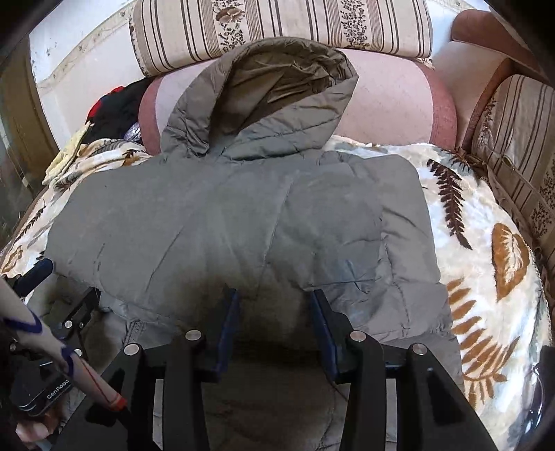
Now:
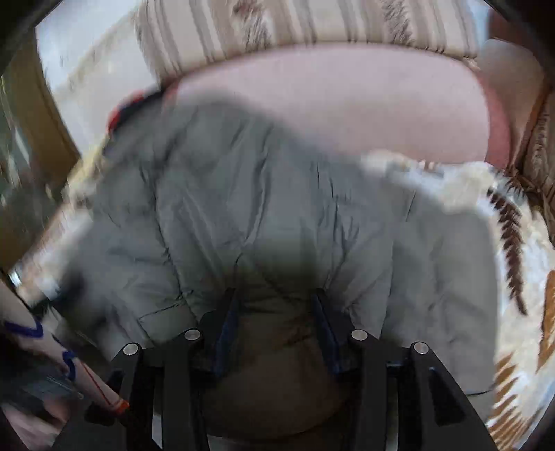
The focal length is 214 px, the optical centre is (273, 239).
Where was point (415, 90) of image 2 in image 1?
[364, 85]
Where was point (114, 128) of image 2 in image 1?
[98, 119]
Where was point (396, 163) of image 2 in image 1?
[345, 144]
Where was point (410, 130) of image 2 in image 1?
[358, 118]
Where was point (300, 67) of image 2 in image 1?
hidden
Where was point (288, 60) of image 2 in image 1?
hidden
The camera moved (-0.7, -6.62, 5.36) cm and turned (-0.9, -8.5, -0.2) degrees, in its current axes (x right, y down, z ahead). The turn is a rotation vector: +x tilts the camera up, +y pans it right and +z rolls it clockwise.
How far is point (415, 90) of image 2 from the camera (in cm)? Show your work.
Match in image 1: (364, 85)
Lens distortion: too large to triangulate
Depth ≈ 22.9 cm
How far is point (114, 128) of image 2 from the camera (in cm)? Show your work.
Match in image 1: (98, 119)
Lens distortion: too large to triangulate
Depth ≈ 53.7 cm
